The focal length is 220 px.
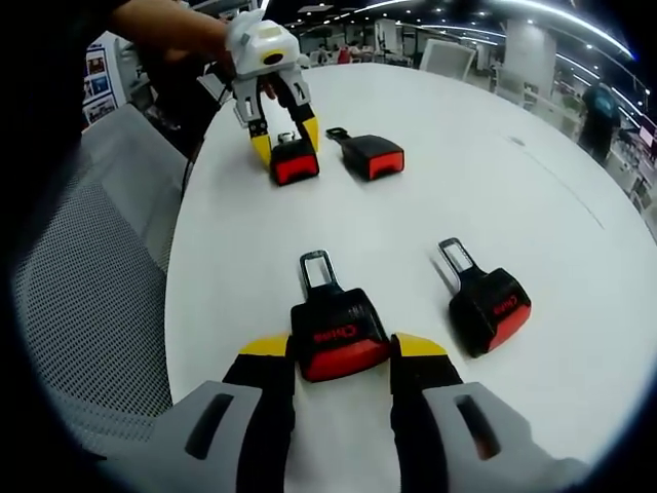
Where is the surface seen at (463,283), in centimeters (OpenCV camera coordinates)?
(8.9, 2.8, 12.9)

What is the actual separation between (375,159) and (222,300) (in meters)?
0.198

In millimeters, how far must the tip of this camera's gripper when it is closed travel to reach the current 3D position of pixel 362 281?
50

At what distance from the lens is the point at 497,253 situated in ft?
0.520

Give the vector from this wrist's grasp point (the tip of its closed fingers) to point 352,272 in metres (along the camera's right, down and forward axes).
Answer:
(0.010, -0.040, 0.039)

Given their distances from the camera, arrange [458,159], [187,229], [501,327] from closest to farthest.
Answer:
[501,327], [187,229], [458,159]

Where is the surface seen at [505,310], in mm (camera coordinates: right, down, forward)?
(106, 42, 99)

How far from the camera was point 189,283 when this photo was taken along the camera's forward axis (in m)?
0.171

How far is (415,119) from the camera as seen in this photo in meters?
0.365

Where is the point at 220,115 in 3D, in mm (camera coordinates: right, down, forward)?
(-415, -468, 612)

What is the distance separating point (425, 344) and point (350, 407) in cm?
6.2

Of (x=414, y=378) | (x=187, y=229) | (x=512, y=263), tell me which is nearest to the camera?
(x=414, y=378)

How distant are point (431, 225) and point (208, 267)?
213 mm

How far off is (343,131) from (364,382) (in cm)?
33.4

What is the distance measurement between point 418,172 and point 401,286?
0.519 ft

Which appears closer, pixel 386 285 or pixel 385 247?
pixel 386 285

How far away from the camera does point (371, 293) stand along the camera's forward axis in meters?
0.152

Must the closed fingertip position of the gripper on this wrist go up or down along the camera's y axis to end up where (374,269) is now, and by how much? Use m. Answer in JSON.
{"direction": "up", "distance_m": 0.042}

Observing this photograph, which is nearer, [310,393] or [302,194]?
[310,393]

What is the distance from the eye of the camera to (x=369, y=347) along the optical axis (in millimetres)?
106

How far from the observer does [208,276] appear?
17.4 cm

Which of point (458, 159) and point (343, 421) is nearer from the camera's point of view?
point (343, 421)

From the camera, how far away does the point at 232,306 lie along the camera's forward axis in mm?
154

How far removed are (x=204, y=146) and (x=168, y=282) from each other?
14.91 inches

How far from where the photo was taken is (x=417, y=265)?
0.162 meters

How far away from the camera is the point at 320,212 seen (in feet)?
0.692

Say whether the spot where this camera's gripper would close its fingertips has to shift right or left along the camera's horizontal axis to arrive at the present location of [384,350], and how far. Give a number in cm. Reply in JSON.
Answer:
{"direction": "right", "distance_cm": 2.4}
